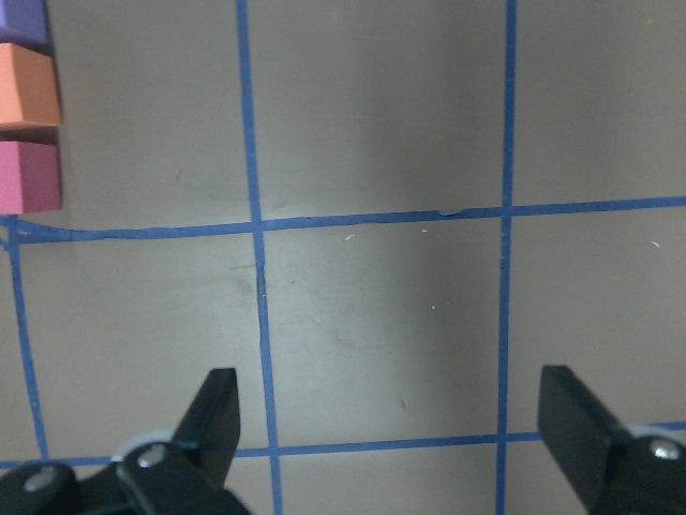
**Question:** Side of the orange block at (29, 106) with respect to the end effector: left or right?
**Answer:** Left

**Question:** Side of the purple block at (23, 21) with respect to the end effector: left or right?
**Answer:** Left

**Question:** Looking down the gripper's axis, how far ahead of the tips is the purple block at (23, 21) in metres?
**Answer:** 0.290m

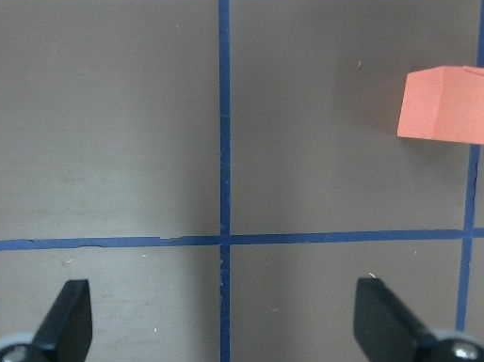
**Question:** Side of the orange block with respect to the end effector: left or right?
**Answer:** Right

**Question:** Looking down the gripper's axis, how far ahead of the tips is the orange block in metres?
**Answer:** 0.222m

